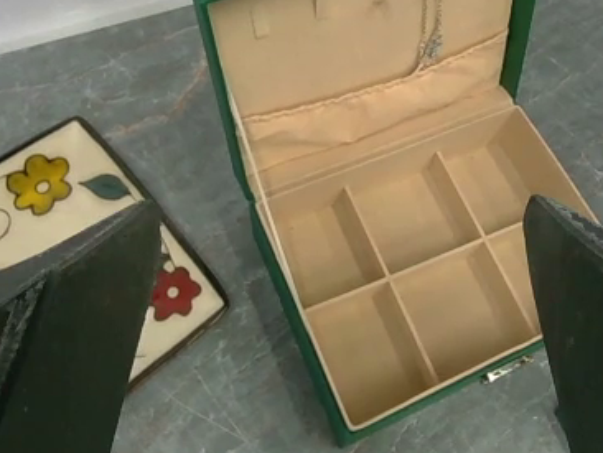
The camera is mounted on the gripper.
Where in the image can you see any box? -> (387,214)
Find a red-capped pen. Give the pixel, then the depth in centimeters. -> I'd need a view that shows the red-capped pen, and this one doesn't.
